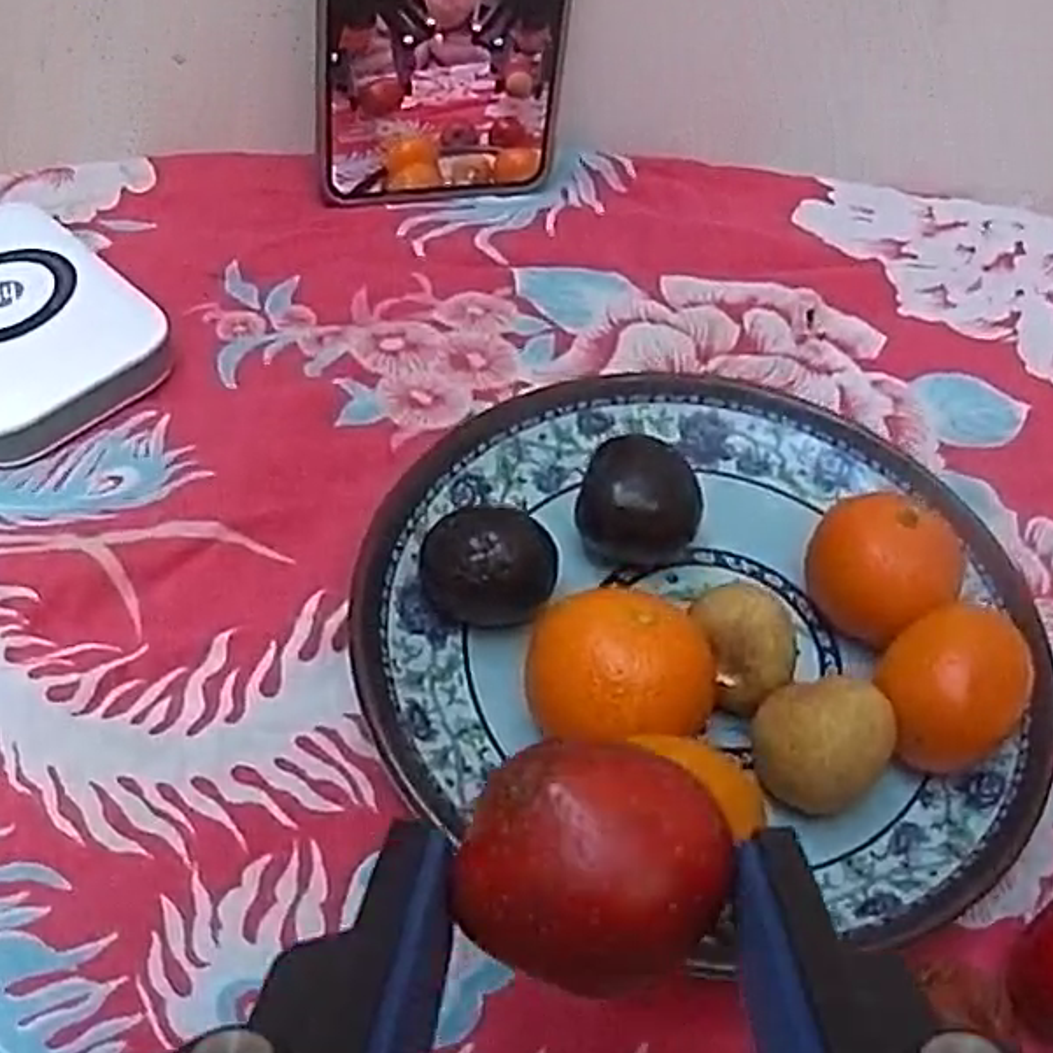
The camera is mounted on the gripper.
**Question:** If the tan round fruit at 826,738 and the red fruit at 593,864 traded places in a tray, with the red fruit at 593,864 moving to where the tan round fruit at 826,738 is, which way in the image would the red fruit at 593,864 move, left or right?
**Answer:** right

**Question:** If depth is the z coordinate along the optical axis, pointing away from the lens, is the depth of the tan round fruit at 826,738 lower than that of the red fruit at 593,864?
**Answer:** no

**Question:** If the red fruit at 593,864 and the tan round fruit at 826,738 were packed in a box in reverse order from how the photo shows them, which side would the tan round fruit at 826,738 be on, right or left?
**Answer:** left

